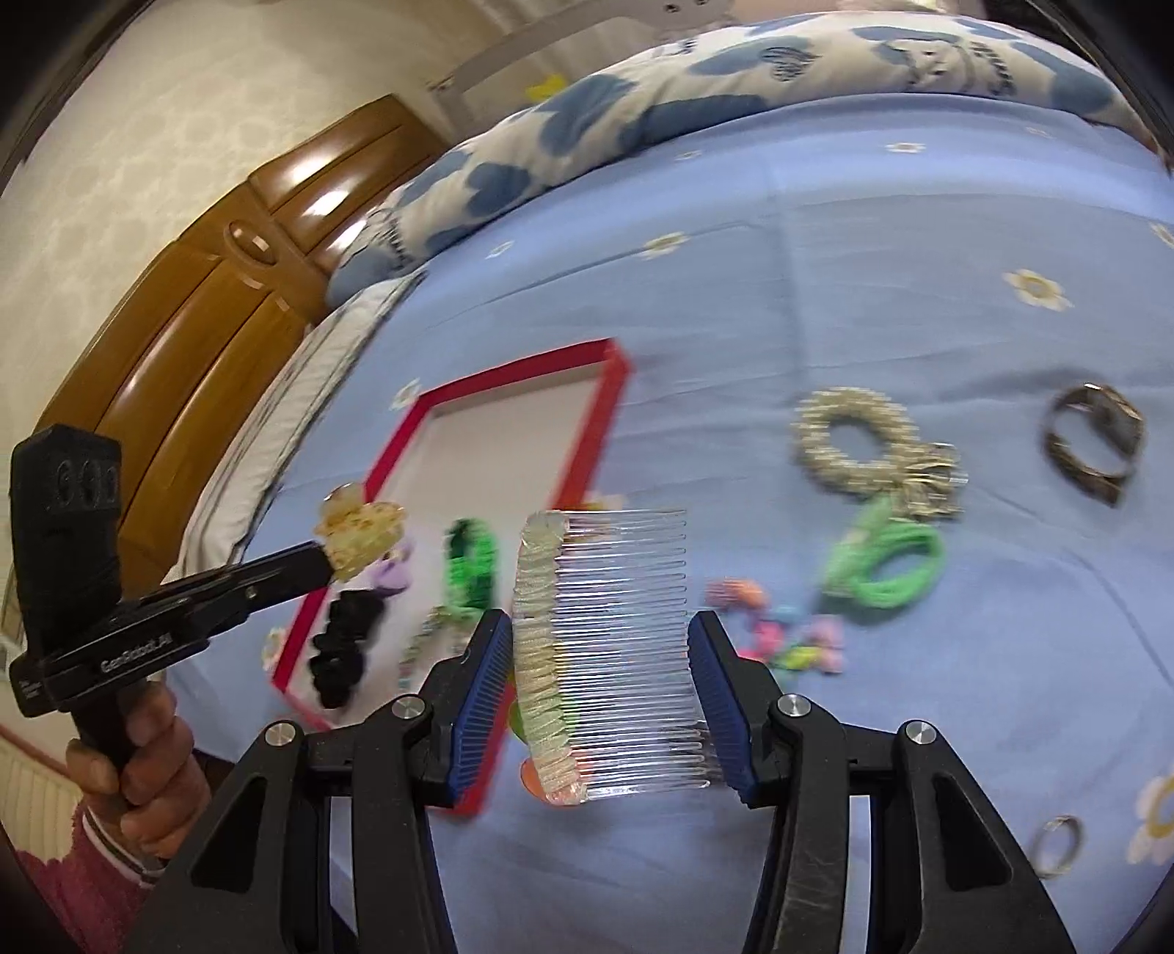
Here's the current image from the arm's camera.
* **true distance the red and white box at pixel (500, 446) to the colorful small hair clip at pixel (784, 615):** 229 mm
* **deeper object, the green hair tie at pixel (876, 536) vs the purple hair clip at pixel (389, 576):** the purple hair clip
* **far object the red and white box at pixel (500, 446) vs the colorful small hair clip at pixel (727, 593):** the red and white box
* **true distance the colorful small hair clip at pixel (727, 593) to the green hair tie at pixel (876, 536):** 63 mm
